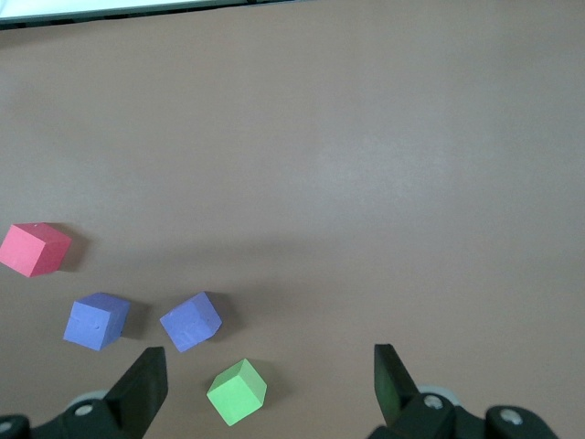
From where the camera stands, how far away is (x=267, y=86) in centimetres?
55.0

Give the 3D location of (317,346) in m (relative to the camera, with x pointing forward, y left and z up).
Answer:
(0.565, -0.037, -0.200)

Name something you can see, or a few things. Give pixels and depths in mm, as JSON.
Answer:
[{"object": "green cube", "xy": [238, 391], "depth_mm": 513}]

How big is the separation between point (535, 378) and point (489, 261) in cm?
19.9

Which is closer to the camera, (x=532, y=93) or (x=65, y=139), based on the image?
(x=532, y=93)

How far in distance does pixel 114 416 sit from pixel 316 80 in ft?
1.728

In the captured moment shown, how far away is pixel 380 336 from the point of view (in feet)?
1.831

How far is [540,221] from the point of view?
53.5 centimetres

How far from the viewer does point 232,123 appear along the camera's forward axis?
55.6cm

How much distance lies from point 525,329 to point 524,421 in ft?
1.816

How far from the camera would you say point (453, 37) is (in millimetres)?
531

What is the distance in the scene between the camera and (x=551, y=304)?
54.0 centimetres

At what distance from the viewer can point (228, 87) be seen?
0.554 metres

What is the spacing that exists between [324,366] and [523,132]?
18.71 inches

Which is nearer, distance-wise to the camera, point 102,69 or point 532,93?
point 532,93

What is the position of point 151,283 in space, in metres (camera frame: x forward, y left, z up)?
(0.576, 0.234, -0.101)

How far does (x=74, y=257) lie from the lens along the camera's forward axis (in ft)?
1.910
